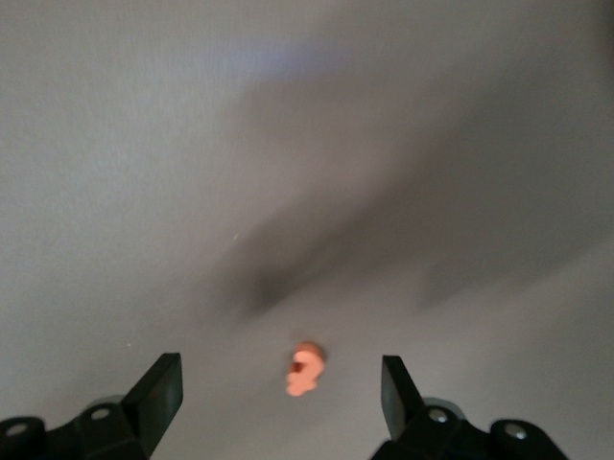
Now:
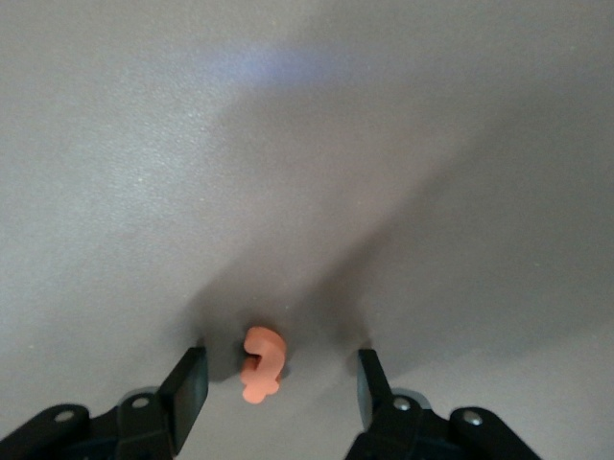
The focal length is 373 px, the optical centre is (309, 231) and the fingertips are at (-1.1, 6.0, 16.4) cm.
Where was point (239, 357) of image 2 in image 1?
[285, 363]
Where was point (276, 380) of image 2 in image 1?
[314, 378]
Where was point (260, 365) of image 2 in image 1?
[302, 368]
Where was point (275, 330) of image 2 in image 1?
[314, 344]
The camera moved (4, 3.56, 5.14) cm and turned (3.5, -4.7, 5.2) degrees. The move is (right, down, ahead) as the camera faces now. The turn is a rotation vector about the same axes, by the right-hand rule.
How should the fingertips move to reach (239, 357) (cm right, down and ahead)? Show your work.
Same point in image 1: (285, 363)
Lens distortion: small
Without the rotation = (285, 363) rotated by (-3.5, 4.7, -5.2) degrees = (329, 389)
Shift in x = 329 - 239 = 90 px
Pixels from centre = 329 - 309 = 20 px
Depth = (focal length * move right - pixels from centre * move ahead) / shift = (373 * 4 - 20 * 5.14) / 90 = (1492 - 102.8) / 90 = 1389.2 / 90 = 15.4 cm
Right of the camera = (x - centre x) * depth / focal length = (239 - 309) * 15.4 / 373 = -2.9 cm
Down from the camera = (y - centre y) * depth / focal length = (357 - 231) * 15.4 / 373 = 5.2 cm
From the fingertips = (right, down, depth) - fingertips = (-2.9, 5.2, 15.4) - (-1.1, 6.0, 16.4) = (-1.8, -0.8, -1.0) cm
Would the fingertips close on that exact spot? yes
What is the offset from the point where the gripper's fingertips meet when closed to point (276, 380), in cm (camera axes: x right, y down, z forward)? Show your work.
Same point in image 1: (314, 378)
Lens distortion: small
Without the rotation = (314, 378) rotated by (-3.5, 4.7, -5.2) degrees = (360, 403)
Shift in x = 360 - 276 = 84 px
Pixels from centre = 360 - 309 = 51 px
Depth = (focal length * move right - pixels from centre * move ahead) / shift = (373 * 4 - 51 * 5.14) / 84 = (1492 - 262.14) / 84 = 1229.86 / 84 = 14.6 cm
Right of the camera = (x - centre x) * depth / focal length = (276 - 309) * 14.6 / 373 = -1.3 cm
Down from the camera = (y - centre y) * depth / focal length = (380 - 231) * 14.6 / 373 = 5.8 cm
From the fingertips = (right, down, depth) - fingertips = (-1.3, 5.8, 14.6) - (-1.1, 6.0, 16.4) = (-0.2, -0.2, -1.8) cm
Would the fingertips close on that exact spot? yes
